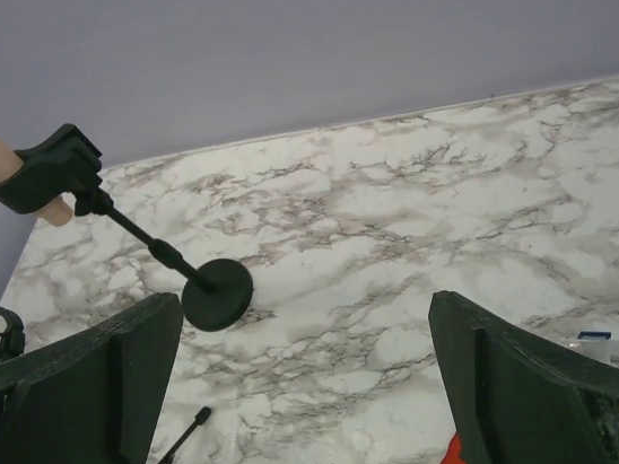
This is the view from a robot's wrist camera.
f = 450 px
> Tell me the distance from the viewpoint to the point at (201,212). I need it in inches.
29.3in
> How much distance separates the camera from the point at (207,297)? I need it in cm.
63.1cm
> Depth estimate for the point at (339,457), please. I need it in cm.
47.8cm
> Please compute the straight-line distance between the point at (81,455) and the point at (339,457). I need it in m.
0.449m
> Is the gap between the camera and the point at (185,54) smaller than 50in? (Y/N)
Y
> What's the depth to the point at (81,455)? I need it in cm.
8.7cm
